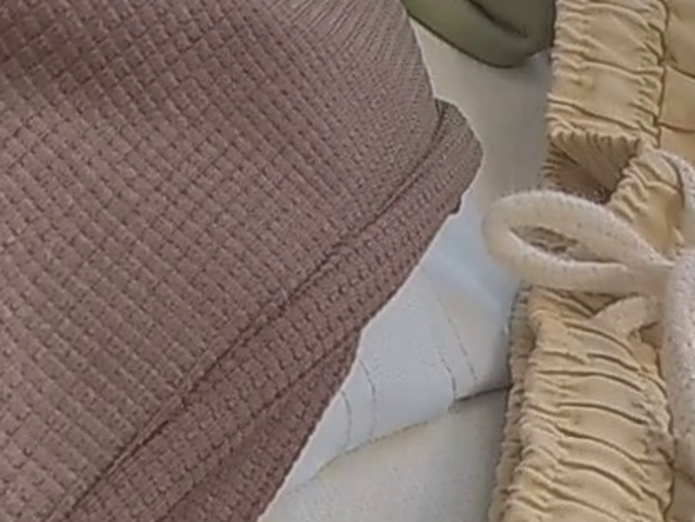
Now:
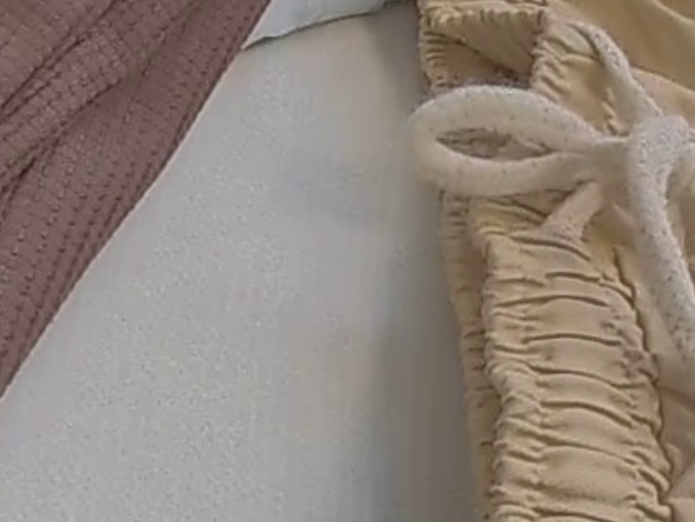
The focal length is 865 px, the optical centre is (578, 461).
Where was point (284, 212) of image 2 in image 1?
out of view
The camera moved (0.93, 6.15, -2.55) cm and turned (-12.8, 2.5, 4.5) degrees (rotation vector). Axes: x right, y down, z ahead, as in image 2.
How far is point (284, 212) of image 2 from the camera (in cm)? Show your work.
Same point in image 1: out of view, so can't triangulate
Estimated depth ≈ 15.3 cm
